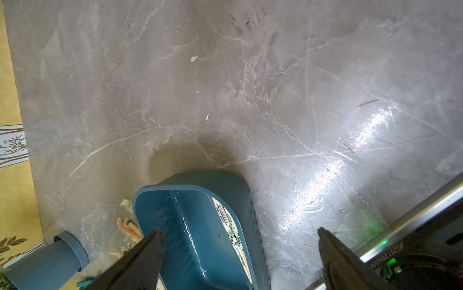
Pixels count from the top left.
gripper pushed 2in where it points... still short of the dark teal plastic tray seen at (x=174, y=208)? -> yes
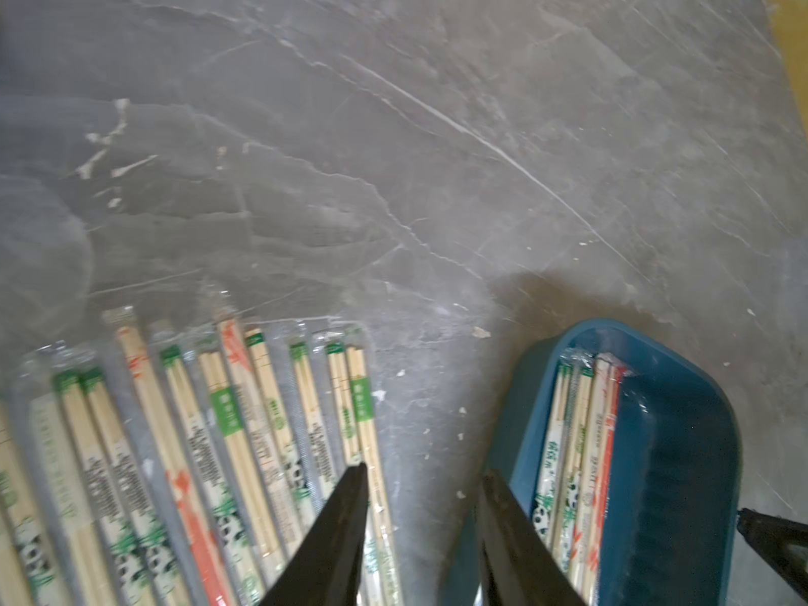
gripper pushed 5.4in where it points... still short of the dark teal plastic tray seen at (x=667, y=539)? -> no
